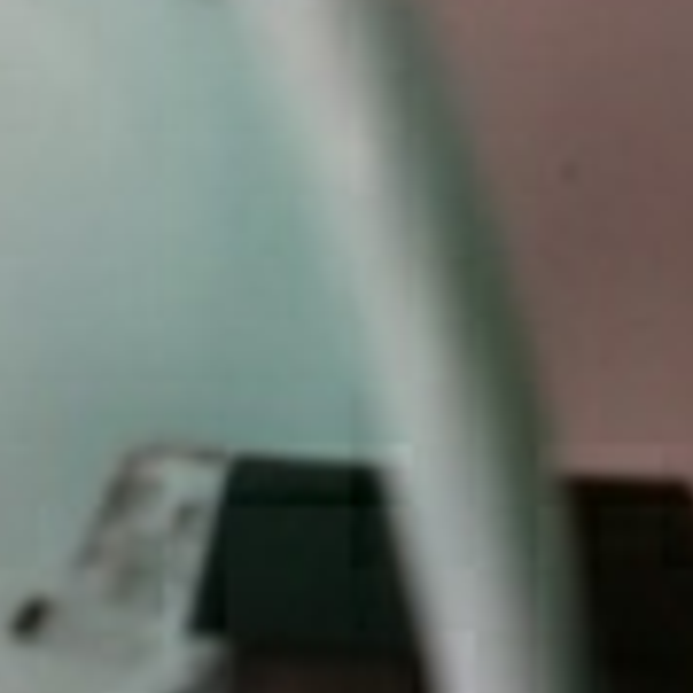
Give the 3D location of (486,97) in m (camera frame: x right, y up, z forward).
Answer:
(0.022, 0.038, 0.182)

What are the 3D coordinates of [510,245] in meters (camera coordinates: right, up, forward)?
(0.026, 0.016, 0.185)

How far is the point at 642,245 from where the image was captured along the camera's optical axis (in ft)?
0.58

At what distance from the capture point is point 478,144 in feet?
0.60

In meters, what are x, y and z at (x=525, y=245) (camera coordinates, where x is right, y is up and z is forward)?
(0.028, 0.016, 0.184)

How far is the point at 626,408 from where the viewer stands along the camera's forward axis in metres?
0.17

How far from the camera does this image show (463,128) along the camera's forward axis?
184 mm

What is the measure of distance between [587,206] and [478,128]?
0.068 ft

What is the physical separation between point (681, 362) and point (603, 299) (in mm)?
16

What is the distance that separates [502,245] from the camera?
18.5 centimetres

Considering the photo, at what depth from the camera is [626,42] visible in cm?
17.3

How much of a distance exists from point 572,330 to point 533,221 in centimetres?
1.8

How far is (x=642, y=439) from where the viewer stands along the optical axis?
0.17 m

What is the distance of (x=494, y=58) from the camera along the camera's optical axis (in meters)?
0.18

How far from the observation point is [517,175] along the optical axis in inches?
7.20
